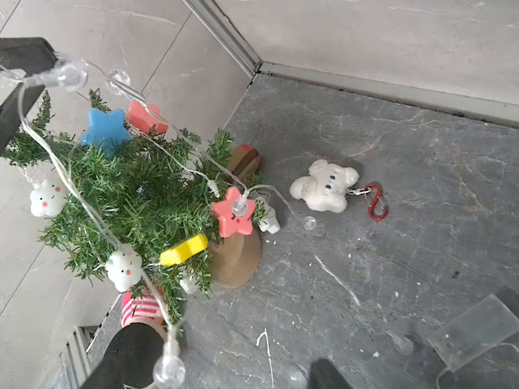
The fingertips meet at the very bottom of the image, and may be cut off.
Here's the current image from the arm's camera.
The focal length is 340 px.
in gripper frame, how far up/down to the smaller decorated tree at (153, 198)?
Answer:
down: 4.5 inches
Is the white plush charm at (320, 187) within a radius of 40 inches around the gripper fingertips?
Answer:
yes
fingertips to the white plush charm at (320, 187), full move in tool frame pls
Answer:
right: 5.5 inches, down: 5.6 inches, forward: 14.5 inches
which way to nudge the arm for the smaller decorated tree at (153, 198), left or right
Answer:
left
